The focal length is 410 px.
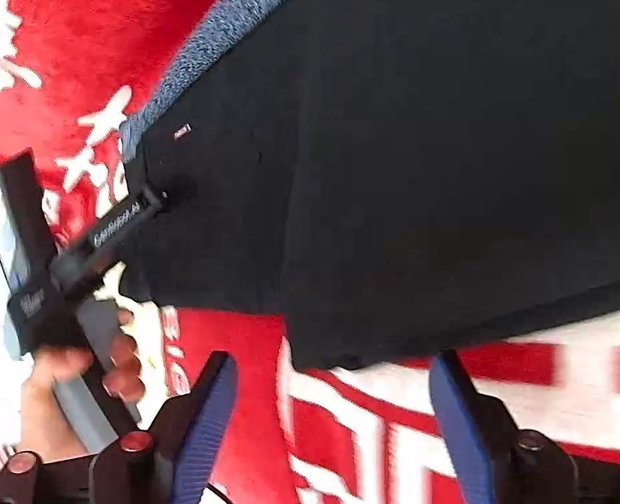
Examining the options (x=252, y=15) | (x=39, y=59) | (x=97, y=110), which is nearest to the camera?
(x=252, y=15)

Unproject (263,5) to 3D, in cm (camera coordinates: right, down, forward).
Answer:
(-2.7, -13.5, 19.6)

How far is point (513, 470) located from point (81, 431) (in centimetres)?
30.0

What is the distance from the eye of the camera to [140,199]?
0.28 meters

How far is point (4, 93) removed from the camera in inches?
15.04

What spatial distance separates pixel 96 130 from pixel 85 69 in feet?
0.57

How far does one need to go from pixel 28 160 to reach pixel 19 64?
166 mm

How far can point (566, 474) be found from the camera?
6.0 cm

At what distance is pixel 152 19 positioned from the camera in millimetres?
299

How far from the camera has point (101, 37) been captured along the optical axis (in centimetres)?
31.0

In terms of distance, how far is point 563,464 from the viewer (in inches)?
2.49

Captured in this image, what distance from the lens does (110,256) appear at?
0.931 ft

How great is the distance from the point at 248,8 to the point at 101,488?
0.23 m

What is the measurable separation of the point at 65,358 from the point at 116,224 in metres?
0.11

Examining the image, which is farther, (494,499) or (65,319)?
(65,319)

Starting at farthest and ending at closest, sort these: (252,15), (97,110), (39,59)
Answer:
(97,110) > (39,59) > (252,15)

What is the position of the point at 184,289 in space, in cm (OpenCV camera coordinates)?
(-9.4, 2.8, 29.9)

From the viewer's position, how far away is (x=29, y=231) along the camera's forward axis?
0.26 m

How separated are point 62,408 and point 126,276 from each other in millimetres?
154

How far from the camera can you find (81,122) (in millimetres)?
490

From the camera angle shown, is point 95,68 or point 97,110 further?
point 97,110

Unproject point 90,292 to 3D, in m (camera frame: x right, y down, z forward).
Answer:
(-0.175, 0.032, 0.294)

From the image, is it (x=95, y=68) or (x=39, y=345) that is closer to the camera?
(x=39, y=345)
